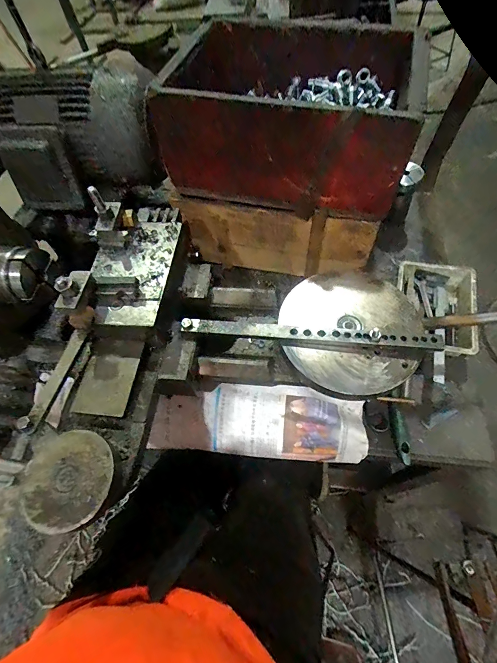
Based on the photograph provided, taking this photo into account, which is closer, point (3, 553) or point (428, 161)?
point (428, 161)

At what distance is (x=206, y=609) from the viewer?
0.383m

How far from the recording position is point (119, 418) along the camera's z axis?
0.405 m

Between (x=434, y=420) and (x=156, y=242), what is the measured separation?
497 millimetres

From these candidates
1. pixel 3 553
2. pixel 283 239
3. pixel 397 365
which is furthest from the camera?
pixel 3 553

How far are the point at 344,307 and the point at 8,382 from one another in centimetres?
60.0

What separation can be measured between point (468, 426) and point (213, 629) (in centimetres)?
43.4

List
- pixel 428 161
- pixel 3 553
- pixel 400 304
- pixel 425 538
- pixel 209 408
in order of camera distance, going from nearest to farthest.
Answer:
pixel 400 304, pixel 209 408, pixel 428 161, pixel 425 538, pixel 3 553

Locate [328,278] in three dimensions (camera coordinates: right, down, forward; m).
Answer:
(0.117, -0.077, 0.492)

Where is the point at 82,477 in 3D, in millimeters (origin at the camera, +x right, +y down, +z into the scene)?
(-176, 154, 355)

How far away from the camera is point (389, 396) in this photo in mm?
523

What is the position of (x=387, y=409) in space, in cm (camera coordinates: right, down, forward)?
(21.8, 12.2, 52.4)

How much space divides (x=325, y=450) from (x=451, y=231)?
189.4cm

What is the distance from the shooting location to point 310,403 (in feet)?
1.647

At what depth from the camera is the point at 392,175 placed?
0.453 m

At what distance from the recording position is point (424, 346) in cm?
41.9

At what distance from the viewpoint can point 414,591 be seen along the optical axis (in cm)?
96.6

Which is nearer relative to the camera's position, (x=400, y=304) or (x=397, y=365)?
(x=397, y=365)

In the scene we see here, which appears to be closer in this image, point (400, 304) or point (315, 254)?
point (400, 304)

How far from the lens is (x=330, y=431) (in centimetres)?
49.8

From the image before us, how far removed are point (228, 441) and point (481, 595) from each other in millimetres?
412

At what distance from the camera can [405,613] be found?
0.945m

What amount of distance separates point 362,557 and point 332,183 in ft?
3.555
